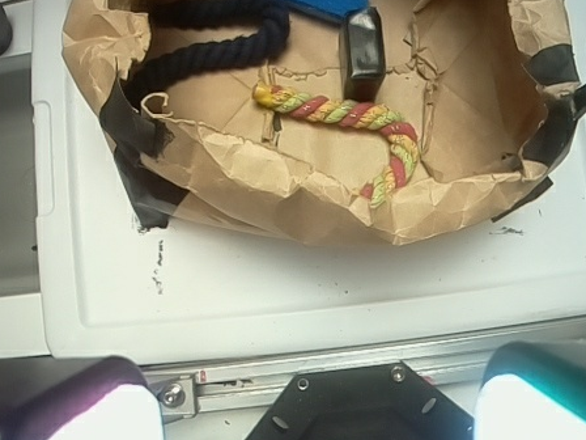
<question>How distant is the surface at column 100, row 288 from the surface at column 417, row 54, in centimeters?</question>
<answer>The distance of the surface at column 417, row 54 from the surface at column 100, row 288 is about 29.0 cm.</answer>
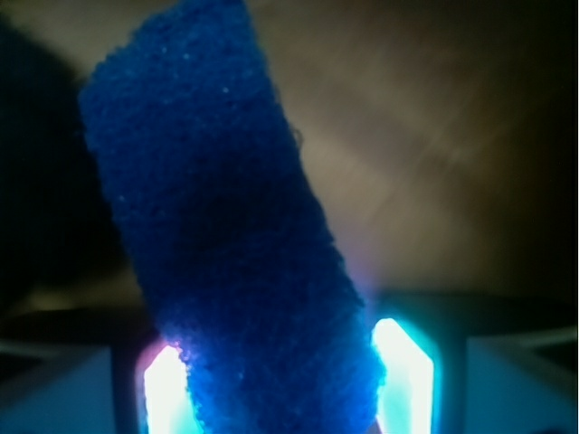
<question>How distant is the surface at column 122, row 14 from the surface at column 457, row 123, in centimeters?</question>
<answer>The distance of the surface at column 457, row 123 from the surface at column 122, row 14 is about 8.8 cm.</answer>
